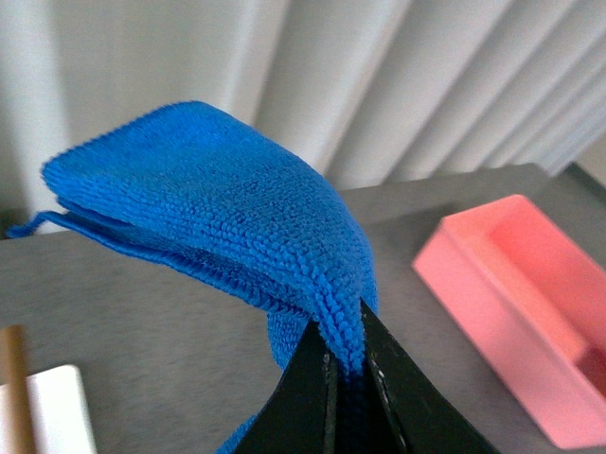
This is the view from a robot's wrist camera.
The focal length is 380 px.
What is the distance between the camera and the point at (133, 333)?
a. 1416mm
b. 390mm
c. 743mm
b
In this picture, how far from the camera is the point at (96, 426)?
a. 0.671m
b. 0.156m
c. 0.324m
c
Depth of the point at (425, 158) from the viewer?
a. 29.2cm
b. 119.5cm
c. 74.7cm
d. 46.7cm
c
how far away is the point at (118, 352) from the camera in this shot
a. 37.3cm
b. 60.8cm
a
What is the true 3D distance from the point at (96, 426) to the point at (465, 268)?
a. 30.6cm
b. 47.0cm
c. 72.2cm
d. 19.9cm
b
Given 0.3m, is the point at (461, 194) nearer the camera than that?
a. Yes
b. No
b
